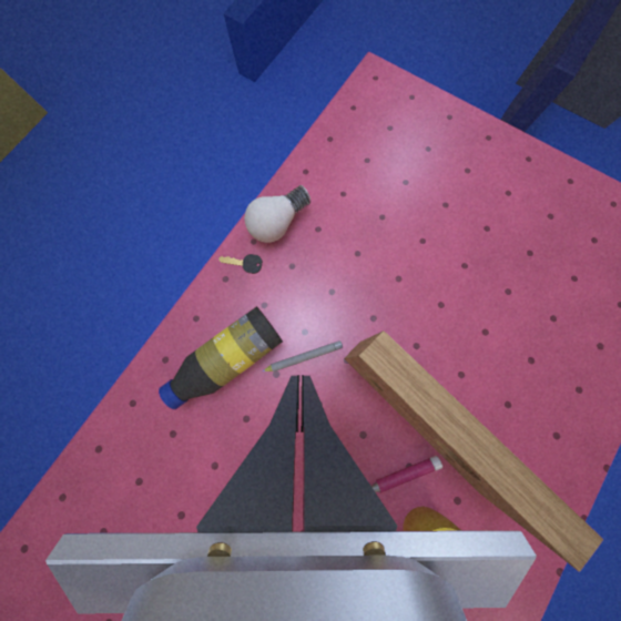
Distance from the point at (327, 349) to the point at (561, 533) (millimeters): 230 mm
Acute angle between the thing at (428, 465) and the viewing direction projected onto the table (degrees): 73°
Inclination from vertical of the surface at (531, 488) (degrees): 90°
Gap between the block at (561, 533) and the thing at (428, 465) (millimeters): 4 mm
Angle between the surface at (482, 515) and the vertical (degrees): 90°
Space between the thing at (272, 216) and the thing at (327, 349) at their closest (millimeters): 138 mm
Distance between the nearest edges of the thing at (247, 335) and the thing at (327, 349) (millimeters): 14 mm
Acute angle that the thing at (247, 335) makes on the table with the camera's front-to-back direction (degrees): 57°
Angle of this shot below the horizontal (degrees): 80°
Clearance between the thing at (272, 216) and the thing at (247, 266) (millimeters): 18 mm
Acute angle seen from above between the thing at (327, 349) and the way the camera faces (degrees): 75°
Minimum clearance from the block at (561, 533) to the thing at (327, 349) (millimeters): 9 mm
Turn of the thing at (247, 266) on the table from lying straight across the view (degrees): 10°
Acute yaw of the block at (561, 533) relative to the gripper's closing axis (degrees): 44°
